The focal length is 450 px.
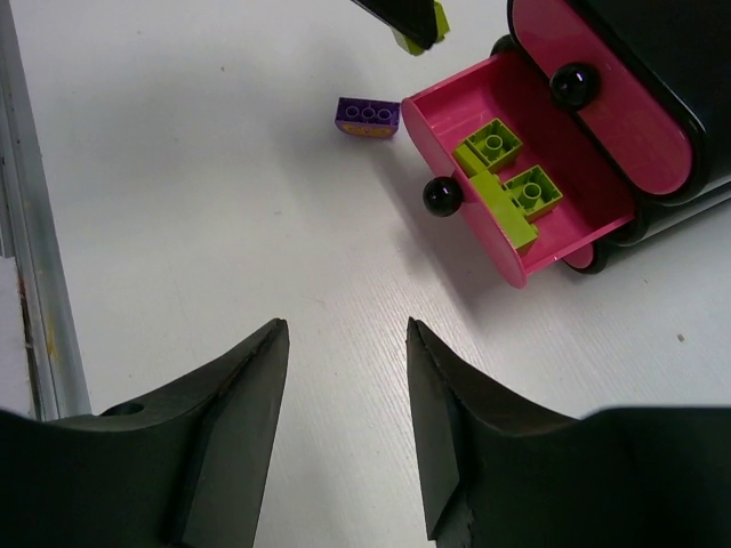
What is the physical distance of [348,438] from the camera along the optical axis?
35.4 cm

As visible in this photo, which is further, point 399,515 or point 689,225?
point 689,225

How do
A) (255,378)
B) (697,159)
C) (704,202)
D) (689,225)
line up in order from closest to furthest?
1. (255,378)
2. (697,159)
3. (704,202)
4. (689,225)

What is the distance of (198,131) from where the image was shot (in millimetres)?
466

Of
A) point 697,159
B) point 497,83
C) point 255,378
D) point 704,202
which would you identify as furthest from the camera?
point 497,83

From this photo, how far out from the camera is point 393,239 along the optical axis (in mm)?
418

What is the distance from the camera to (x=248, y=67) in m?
0.497

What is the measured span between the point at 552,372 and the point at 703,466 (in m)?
0.370

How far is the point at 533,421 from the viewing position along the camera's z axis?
7.0 cm

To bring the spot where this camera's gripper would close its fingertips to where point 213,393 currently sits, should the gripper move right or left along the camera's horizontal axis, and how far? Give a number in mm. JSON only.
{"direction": "left", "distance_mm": 23}

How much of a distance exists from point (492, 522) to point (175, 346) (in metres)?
0.369

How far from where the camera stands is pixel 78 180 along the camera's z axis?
1.462 ft

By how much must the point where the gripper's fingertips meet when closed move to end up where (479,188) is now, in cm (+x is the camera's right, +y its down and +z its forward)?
(8.9, -8.3, 17.6)

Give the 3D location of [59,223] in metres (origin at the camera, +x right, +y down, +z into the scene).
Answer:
(-0.296, -0.056, 0.428)

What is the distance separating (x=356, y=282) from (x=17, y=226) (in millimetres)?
336

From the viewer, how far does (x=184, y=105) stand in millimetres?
479

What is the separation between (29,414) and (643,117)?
49.2 cm

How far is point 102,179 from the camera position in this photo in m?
0.446

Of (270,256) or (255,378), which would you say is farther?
(270,256)

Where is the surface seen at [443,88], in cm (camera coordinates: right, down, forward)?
(6.3, -15.7, 36.2)

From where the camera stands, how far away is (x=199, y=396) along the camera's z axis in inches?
3.25

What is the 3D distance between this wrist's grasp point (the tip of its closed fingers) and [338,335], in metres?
0.239

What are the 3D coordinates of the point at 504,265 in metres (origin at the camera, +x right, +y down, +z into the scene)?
(0.100, -0.011, 0.324)

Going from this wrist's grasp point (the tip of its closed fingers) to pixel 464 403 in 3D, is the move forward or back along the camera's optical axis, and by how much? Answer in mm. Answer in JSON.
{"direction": "back", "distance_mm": 69}

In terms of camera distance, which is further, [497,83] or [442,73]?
[442,73]

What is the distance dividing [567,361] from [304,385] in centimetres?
22.1

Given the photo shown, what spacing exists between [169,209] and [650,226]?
408mm
